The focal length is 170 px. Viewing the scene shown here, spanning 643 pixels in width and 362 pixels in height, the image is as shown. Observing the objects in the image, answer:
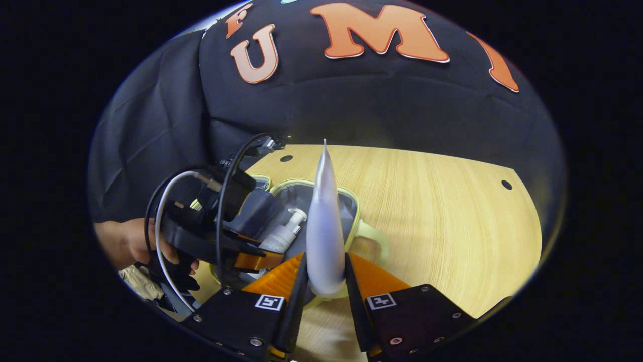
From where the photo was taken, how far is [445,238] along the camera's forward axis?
0.804 feet

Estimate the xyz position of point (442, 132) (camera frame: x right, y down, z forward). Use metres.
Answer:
(0.374, -0.191, 0.384)

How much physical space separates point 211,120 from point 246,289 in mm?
1002

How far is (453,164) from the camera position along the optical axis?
0.420 meters

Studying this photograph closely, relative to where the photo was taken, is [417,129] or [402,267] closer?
[402,267]

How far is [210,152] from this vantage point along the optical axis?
77.7cm

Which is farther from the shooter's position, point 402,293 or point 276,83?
point 276,83

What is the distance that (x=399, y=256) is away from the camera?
0.248 metres

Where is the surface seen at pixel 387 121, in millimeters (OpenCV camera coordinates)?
(199, -232, 450)

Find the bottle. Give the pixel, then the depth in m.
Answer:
(284, 236), 0.275 m

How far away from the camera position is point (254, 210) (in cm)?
30.1

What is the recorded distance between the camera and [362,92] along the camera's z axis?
0.399 m

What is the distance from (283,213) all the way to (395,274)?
0.279 m

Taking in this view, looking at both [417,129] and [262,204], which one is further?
[417,129]

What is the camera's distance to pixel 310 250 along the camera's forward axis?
0.113m

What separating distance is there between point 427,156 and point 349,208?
1.293 feet

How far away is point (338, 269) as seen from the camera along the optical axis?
0.110 meters

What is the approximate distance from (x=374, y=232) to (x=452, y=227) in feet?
0.636

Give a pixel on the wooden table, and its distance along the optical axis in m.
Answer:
(442, 211), 0.300 m
